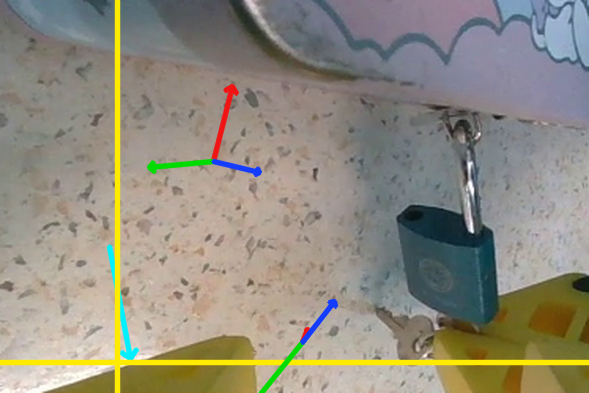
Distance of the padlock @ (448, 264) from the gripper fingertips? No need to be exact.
~5cm
